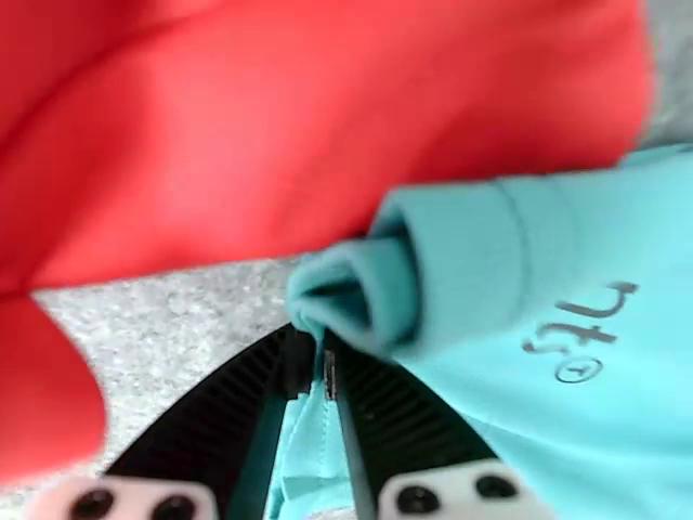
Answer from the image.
point (271, 297) distance to camera - 11.7 centimetres.
range offset point (551, 365) behind point (437, 469) - 5.1 centimetres.
depth at point (217, 339) - 12.5 centimetres.
camera-to-point (497, 382) distance - 13.5 centimetres.
point (352, 319) camera depth - 12.0 centimetres.
point (291, 366) depth (from camera) - 11.6 centimetres.
